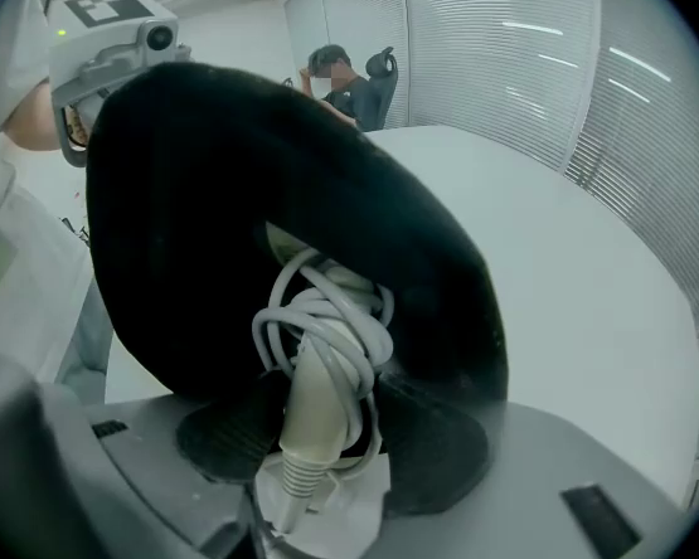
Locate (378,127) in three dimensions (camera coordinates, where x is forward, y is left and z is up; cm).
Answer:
(87.2, -16.5, 80.5)

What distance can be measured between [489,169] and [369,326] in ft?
1.355

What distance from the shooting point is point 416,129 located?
0.490 metres

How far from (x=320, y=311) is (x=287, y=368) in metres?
0.035

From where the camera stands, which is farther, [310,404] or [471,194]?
[471,194]

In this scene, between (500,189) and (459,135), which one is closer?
(500,189)

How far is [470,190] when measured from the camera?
247 mm

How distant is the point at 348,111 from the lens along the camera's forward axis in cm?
84.4

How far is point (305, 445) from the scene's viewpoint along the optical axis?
68 millimetres

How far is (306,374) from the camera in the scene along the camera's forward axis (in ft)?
0.277

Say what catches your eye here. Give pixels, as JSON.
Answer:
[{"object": "seated person", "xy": [349, 79]}]

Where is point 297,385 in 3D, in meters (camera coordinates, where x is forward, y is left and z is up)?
(0.083, 0.024, -0.052)

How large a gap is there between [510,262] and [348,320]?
176mm

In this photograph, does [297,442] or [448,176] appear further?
[448,176]

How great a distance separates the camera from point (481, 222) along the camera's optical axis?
0.200 metres

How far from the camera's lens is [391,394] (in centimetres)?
7.7

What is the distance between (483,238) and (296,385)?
217 millimetres

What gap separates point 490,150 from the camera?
1.277 ft
